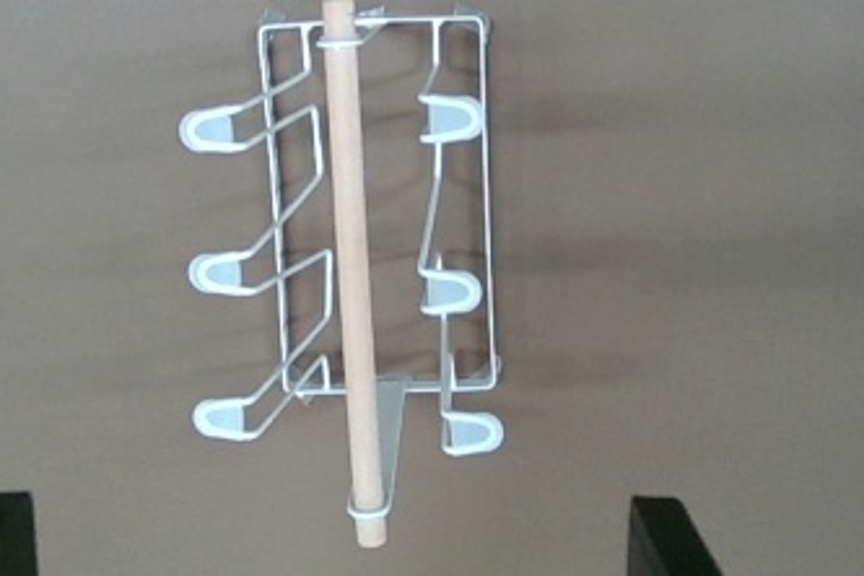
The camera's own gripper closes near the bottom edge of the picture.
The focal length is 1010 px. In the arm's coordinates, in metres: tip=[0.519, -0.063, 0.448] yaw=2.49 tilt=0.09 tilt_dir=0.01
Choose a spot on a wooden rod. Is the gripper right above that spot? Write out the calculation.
Wooden rod: pixel (338, 11)
Spot straight below the gripper: (428, 174)
Offset right in the picture ≈ -0.029 m
Offset up in the picture ≈ 0.095 m
Picture right, in the arm's axes = (cos(yaw), sin(yaw)) = (cos(2.49), sin(2.49)) = (-0.795, 0.606)
Picture up, in the arm's axes = (-sin(yaw), cos(yaw)) = (-0.606, -0.795)
Move = offset right · picture right + offset up · picture up = -0.029 · (-0.795, 0.606) + 0.095 · (-0.606, -0.795) = (-0.035, -0.093) m
Goal = tip + move = (0.519, -0.063) + (-0.035, -0.093) = (0.484, -0.156) m
Length of the move = √((-0.035)² + (-0.093)²) = 0.099 m
Lined up (within 0.02 m)? 0.099 ≥ 0.02, so no
